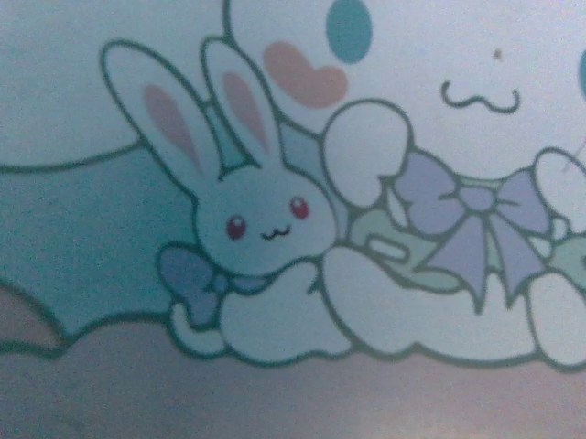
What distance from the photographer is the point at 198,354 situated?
31 mm

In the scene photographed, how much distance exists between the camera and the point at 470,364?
0.037 meters

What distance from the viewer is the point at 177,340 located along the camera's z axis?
0.031 meters

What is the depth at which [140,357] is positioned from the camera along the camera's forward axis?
30mm

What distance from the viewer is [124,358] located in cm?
2.9
